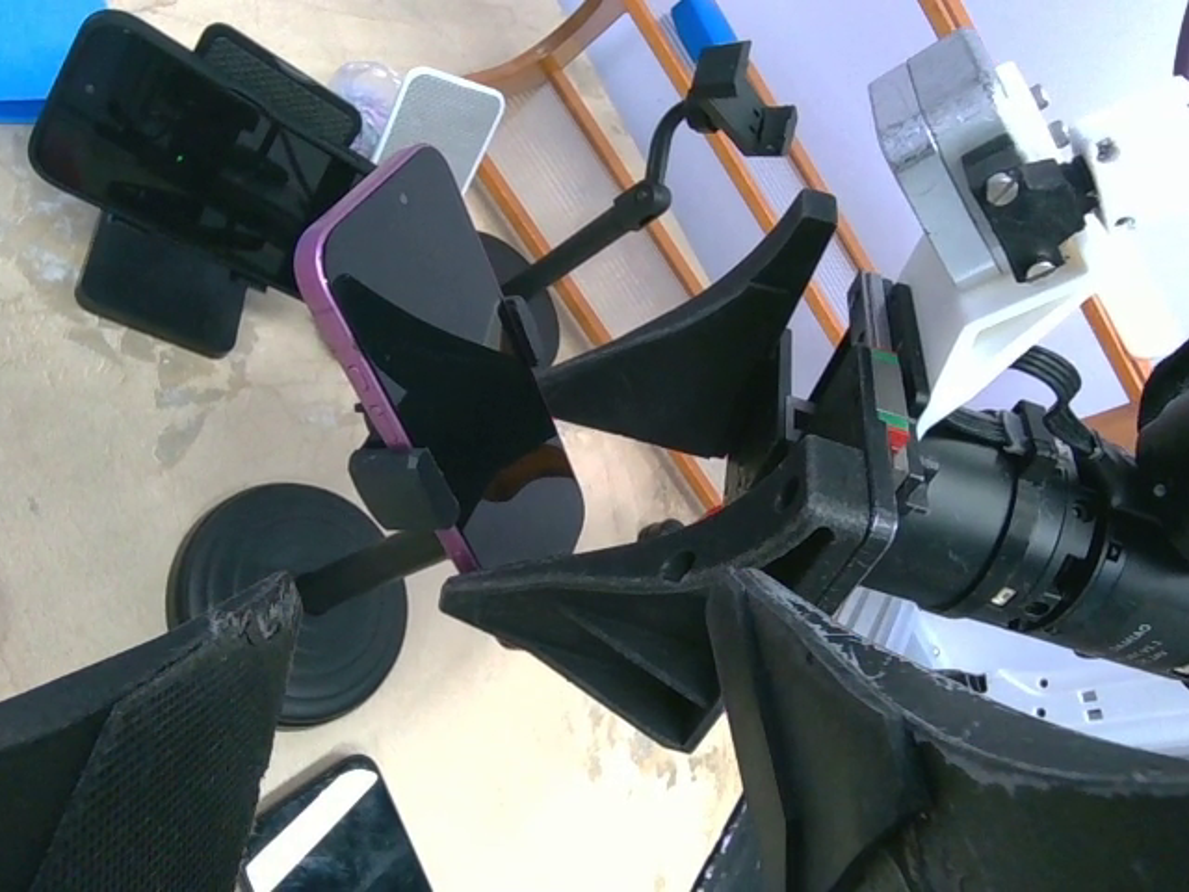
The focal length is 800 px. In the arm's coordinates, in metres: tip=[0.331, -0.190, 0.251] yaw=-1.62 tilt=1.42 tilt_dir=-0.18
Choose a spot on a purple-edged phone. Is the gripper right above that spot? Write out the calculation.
Purple-edged phone: at (400, 288)
Spot straight below the gripper: (117, 760)
Gap right in the picture ≈ -0.018 m, ignoring height (the point only appears right of the landing spot because of the viewpoint)
Gap up in the picture ≈ 0.082 m
Picture right, in the arm's axes = (cos(yaw), sin(yaw)) = (cos(-1.62), sin(-1.62)) = (-0.049, -0.999)
Picture up, in the arm's axes = (-sin(yaw), cos(yaw)) = (0.999, -0.049)
Move = gap right × picture right + gap up × picture up = -0.018 × (-0.049, -0.999) + 0.082 × (0.999, -0.049) = (0.083, 0.014) m
Goal = tip + move = (0.331, -0.190) + (0.083, 0.014) = (0.414, -0.176) m
Length of the move = √(0.083² + 0.014²) = 0.084 m
Lined up (within 0.02 m)? 0.084 ≥ 0.02, so no
